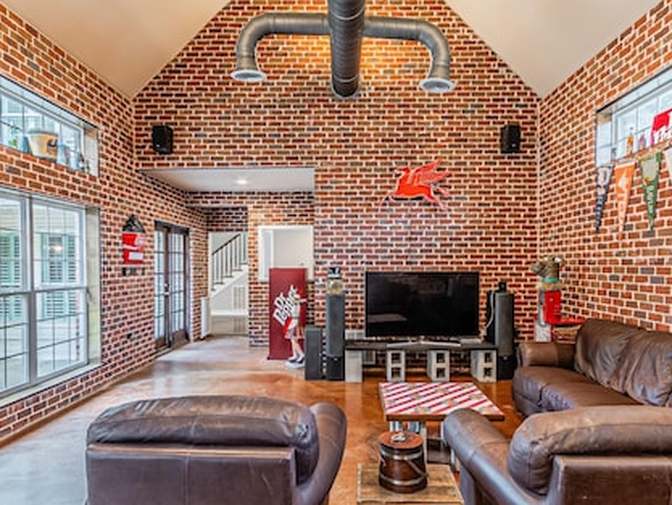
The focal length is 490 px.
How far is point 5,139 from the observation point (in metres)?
4.01

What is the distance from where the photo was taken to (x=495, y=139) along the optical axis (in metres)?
5.86

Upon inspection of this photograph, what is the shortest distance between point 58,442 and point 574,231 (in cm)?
503

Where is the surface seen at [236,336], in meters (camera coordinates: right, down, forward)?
(-1.80, 1.52, 8.90)

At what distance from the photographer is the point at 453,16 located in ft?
18.9

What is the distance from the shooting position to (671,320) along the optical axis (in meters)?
3.47

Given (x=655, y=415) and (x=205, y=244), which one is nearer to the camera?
(x=655, y=415)

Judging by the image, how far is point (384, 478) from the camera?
6.04ft

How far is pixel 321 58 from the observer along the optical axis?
230 inches

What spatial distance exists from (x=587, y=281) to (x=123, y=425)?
4.47 m

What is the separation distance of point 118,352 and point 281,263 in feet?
10.7

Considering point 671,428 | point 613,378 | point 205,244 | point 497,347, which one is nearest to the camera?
point 671,428

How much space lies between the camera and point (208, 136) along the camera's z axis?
19.4ft

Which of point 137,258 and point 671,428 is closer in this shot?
point 671,428

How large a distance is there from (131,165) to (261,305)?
9.88 feet

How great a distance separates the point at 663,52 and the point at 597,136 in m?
1.03

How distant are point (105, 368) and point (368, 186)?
11.7ft

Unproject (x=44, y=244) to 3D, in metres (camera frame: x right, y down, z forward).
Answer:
(-2.65, -0.07, 4.58)

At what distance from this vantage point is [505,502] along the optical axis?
5.54 feet

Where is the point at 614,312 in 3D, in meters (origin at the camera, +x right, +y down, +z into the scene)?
(2.50, 0.53, 4.24)

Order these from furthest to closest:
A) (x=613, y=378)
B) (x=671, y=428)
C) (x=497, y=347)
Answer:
(x=497, y=347), (x=613, y=378), (x=671, y=428)

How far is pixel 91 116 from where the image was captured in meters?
5.06

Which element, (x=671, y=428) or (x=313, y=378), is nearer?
(x=671, y=428)
